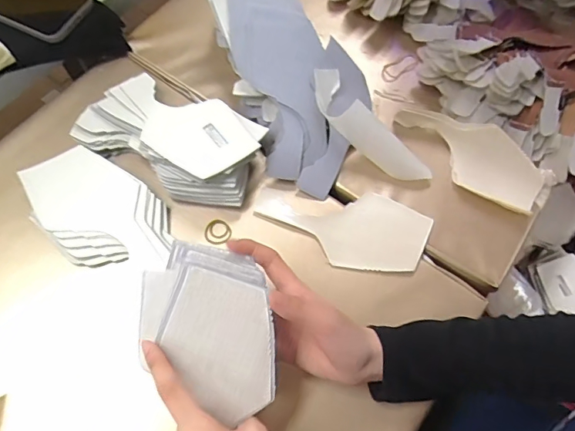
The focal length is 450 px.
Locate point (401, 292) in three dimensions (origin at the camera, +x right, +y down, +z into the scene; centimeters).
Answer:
(11.7, 7.9, 46.0)

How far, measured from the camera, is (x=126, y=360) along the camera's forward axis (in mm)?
414

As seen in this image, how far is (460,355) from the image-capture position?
401mm

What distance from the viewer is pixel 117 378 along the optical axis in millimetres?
409

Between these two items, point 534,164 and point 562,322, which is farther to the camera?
point 534,164

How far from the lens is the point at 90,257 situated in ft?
1.46

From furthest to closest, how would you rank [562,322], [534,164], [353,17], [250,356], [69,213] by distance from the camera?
[353,17]
[534,164]
[69,213]
[562,322]
[250,356]

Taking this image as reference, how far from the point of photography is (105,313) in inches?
17.06

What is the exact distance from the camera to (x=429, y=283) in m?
0.46

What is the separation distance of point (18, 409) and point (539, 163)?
579 mm

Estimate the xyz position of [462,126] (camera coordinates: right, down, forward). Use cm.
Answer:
(19.6, -10.0, 50.1)

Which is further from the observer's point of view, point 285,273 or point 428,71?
point 428,71

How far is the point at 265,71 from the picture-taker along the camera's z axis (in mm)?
476

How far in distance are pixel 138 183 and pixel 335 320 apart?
25.4cm

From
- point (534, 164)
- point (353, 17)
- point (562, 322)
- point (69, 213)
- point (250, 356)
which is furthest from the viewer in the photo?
point (353, 17)

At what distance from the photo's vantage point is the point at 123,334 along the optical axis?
423 millimetres

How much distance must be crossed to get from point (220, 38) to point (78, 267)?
296 millimetres

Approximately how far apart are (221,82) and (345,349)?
1.119 feet

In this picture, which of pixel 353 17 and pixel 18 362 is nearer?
pixel 18 362

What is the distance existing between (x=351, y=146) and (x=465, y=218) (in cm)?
14.4

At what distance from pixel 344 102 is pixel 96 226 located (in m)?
0.29

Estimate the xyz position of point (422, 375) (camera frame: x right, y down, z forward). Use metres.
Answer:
(0.118, 0.139, 0.394)

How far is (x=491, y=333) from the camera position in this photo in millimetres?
408
